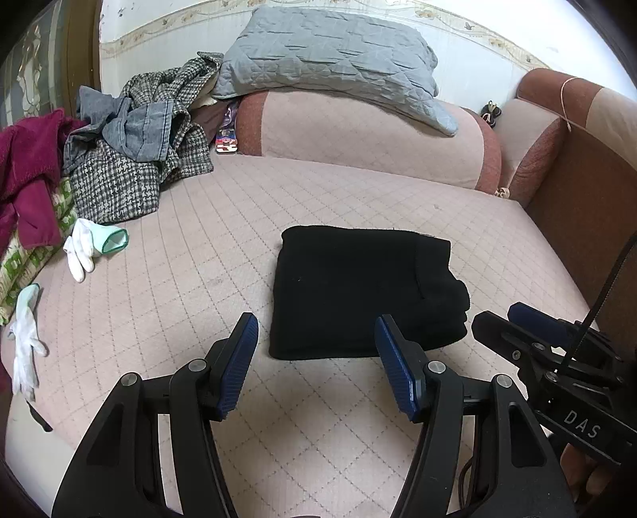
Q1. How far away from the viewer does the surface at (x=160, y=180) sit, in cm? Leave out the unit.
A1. 41

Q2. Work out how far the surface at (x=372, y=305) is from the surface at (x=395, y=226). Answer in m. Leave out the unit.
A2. 0.22

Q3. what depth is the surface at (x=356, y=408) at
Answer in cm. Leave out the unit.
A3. 18

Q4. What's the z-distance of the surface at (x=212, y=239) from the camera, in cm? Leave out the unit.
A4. 33

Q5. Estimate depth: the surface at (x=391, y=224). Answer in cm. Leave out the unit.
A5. 40

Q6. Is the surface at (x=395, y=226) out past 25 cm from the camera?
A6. yes

